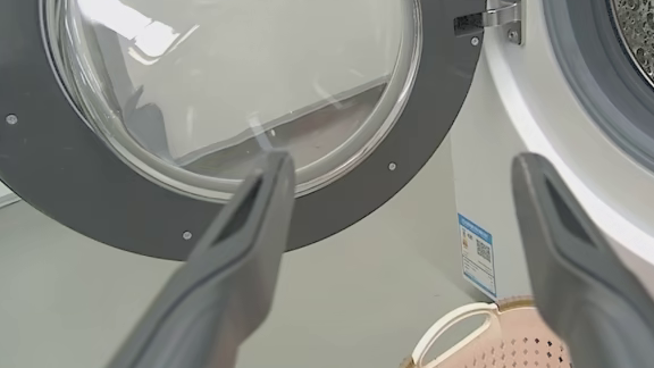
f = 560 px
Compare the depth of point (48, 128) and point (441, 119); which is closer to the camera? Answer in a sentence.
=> Pretty sure it's point (48, 128).
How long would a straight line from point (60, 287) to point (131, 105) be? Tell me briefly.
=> approx 26.5 inches
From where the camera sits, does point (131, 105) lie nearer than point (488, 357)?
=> Yes.
